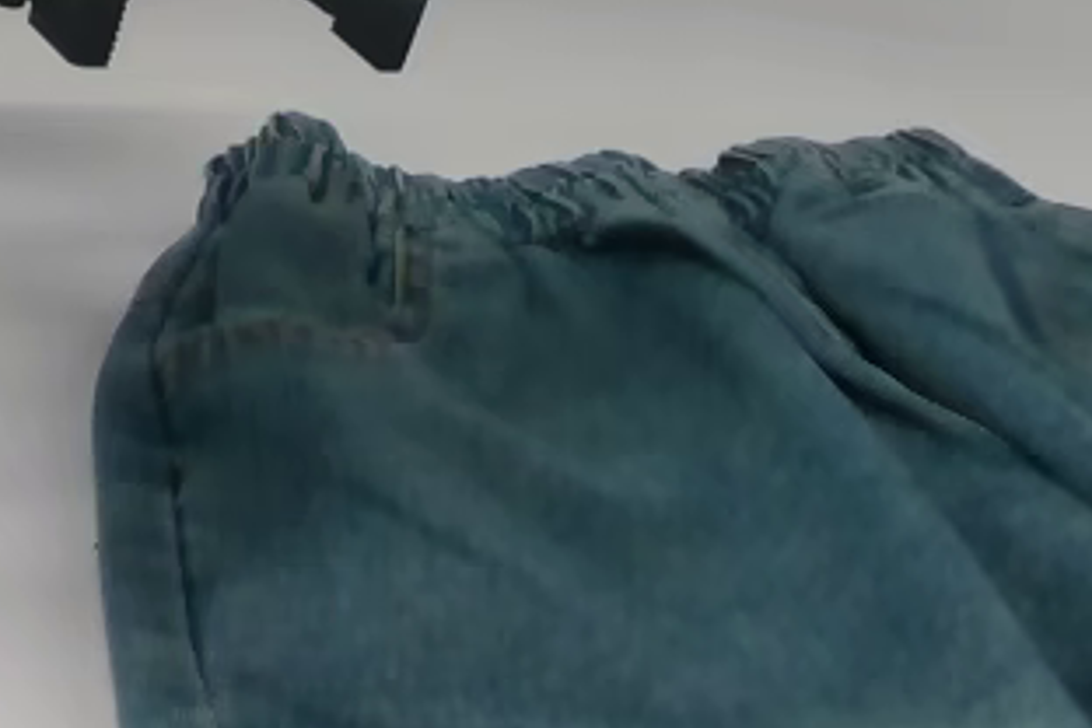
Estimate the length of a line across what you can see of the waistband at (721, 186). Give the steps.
True size ~ 23.9 cm
Opposite edges: (209, 175), (1031, 194)
Apparent size = sqrt((1031 - 209)**2 + (194 - 175)**2) = 822 px
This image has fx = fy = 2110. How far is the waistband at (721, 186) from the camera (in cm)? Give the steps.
Distance from the camera = focal length * true size / apparent size = 2110 * 23.9 / 822 = 61.3 cm
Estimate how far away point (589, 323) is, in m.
0.538
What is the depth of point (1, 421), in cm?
49.5
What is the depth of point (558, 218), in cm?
57.4
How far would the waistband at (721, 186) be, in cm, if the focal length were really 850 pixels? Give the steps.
Distance from the camera = focal length * true size / apparent size = 850 * 23.9 / 822 = 24.7 cm
